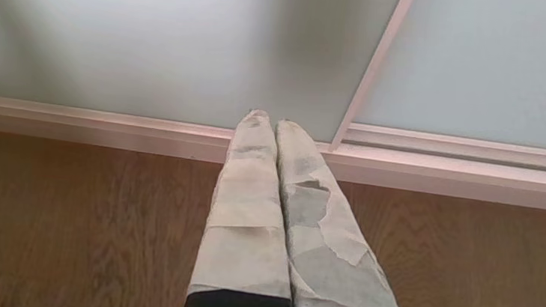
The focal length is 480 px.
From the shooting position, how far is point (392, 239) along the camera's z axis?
2.389 ft

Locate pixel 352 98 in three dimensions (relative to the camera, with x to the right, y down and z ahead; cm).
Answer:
(9.2, -6.5, 58.1)

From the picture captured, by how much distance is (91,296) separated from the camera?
0.618 meters

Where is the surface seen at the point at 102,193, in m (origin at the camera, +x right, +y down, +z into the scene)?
(-0.250, 0.058, 0.683)

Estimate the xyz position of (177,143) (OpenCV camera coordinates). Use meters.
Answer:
(-0.142, -0.015, 0.699)

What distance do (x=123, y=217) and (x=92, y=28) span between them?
283 millimetres

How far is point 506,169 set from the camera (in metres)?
0.703

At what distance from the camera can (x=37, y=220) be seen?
65.2 cm

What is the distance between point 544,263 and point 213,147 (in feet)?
1.702

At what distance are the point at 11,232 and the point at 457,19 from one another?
1.998 ft

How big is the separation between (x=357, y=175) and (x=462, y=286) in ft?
0.705

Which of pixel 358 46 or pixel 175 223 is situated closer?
pixel 358 46

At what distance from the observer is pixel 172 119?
66.4 cm

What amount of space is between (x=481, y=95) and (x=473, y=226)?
0.896 ft

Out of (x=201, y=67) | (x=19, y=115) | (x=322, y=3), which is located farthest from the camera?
(x=19, y=115)

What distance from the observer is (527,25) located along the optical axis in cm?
46.6

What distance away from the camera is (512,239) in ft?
2.493

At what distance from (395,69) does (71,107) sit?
1.427 ft

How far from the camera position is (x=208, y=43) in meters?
0.513

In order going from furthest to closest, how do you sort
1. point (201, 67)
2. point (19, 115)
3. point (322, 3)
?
1. point (19, 115)
2. point (201, 67)
3. point (322, 3)

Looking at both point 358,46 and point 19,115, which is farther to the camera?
point 19,115

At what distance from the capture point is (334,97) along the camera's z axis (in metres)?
0.581

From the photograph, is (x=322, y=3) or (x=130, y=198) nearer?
(x=322, y=3)
